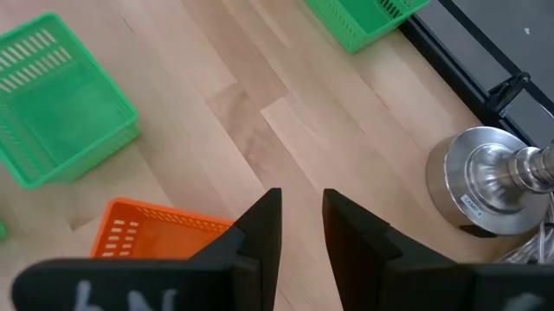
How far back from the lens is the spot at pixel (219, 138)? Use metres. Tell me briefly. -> The spot at pixel (219, 138) sits about 0.323m away.
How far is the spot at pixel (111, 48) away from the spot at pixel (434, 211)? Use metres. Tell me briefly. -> 0.437m
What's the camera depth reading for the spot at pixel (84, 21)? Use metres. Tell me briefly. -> Roughly 0.349m.
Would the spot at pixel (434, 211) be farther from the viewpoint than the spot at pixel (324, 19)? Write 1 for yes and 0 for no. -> 0
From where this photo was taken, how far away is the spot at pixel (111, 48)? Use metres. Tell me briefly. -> I'd say 0.343m.
